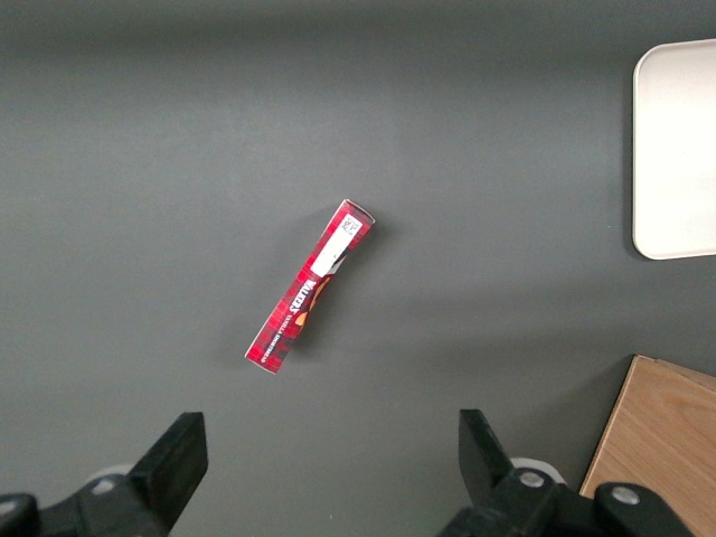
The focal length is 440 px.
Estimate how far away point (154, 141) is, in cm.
53.5
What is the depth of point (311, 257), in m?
0.490
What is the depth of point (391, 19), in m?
0.516
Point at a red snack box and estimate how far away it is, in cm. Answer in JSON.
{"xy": [310, 286], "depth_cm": 49.8}
